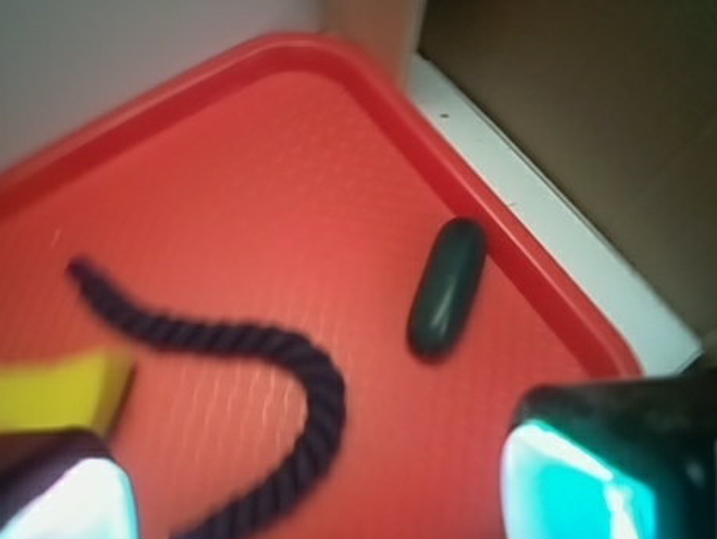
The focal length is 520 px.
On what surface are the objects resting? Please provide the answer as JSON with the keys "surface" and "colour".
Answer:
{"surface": "tray", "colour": "red"}
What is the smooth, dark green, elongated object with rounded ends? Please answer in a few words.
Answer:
A pickle, apparently a toy
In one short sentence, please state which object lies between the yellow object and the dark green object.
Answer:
A dark twisted rope lies between them.
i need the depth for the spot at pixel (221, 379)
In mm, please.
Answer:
263
